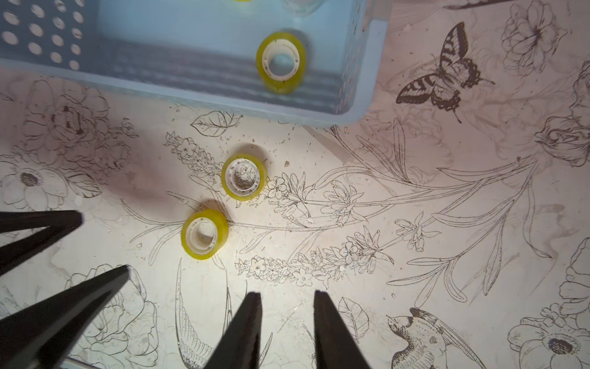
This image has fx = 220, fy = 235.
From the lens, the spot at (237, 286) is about 9.7in away.
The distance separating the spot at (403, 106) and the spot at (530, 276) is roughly 8.2in.
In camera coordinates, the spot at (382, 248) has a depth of 9.3in.
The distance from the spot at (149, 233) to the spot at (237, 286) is 4.6in.
